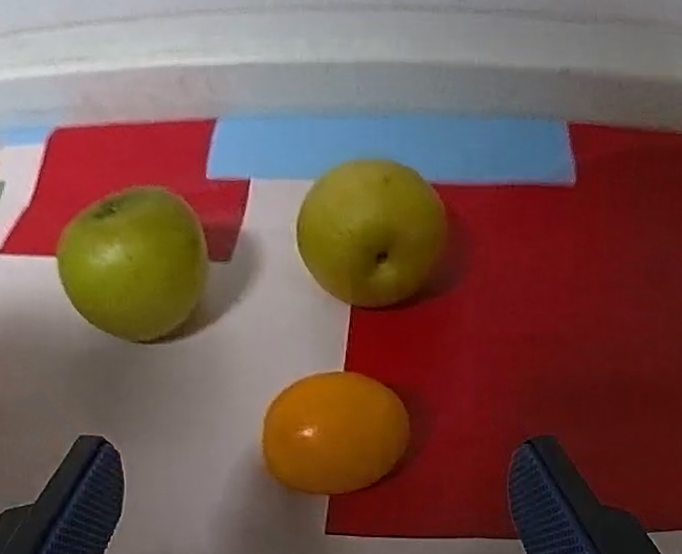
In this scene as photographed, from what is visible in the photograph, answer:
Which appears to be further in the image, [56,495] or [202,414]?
[202,414]

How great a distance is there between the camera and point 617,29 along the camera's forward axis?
0.871 feet

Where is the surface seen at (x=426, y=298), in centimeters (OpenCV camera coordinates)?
(2.9, 0.8, 21.9)

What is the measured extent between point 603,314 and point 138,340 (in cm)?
15.6

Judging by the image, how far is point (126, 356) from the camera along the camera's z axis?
0.676 feet

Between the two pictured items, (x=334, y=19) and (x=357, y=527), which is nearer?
(x=357, y=527)

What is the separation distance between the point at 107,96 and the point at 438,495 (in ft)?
0.785

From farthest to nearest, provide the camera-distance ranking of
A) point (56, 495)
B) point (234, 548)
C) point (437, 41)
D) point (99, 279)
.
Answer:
point (437, 41) > point (99, 279) > point (234, 548) > point (56, 495)

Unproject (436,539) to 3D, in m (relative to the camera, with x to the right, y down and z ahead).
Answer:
(0.025, 0.068, 0.156)

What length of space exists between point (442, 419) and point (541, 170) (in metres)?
0.125

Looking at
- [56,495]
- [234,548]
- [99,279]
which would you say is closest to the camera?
[56,495]

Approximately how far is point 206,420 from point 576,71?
0.701 feet

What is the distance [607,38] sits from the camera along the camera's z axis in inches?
10.48

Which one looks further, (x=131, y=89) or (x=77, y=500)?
(x=131, y=89)

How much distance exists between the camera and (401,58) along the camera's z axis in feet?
0.894

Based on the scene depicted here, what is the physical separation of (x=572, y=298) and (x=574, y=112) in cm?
10.6

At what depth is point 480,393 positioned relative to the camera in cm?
19.0

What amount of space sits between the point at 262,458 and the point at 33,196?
0.176 m

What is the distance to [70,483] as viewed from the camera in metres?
0.095

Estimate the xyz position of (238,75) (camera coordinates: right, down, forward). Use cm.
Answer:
(-4.6, -9.2, 28.2)

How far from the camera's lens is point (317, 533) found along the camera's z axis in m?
0.159

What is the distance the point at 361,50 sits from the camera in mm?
275

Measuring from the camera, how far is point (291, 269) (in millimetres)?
234
